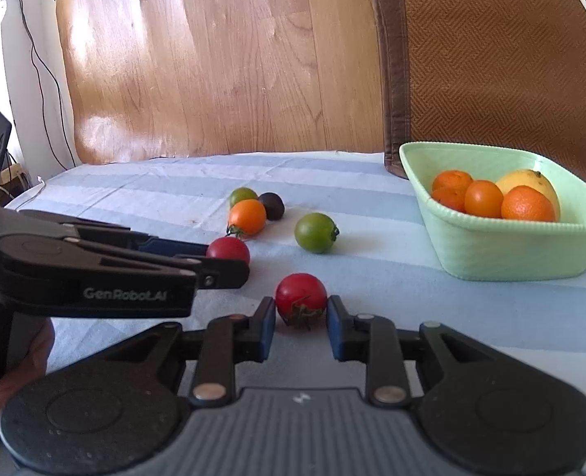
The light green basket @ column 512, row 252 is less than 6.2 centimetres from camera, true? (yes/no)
No.

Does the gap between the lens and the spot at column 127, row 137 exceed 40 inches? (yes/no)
No.

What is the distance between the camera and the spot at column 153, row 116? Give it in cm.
54.4 centimetres.

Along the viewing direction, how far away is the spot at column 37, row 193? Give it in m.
0.490 metres.

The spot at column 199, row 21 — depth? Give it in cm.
40.1 centimetres.

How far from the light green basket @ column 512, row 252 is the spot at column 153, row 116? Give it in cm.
63.0 centimetres.

